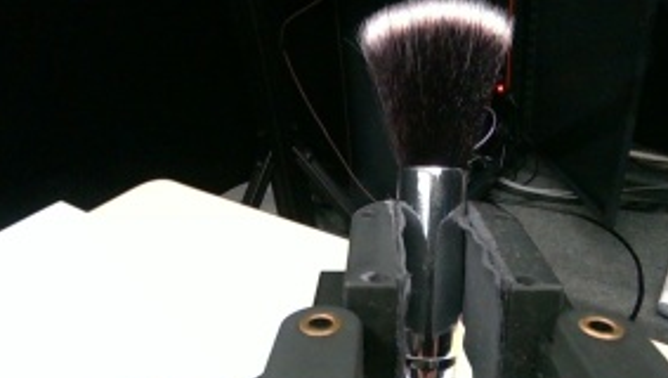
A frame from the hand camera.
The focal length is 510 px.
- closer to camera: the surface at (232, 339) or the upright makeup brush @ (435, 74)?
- The upright makeup brush @ (435, 74)
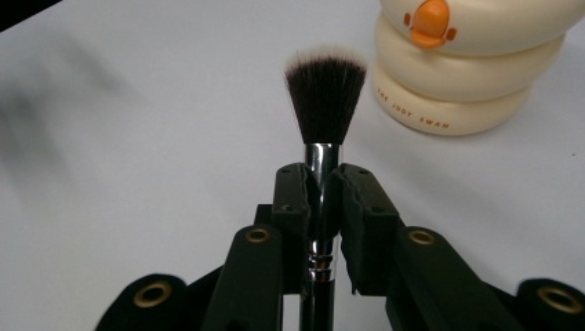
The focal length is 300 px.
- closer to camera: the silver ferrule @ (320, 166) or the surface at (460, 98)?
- The silver ferrule @ (320, 166)
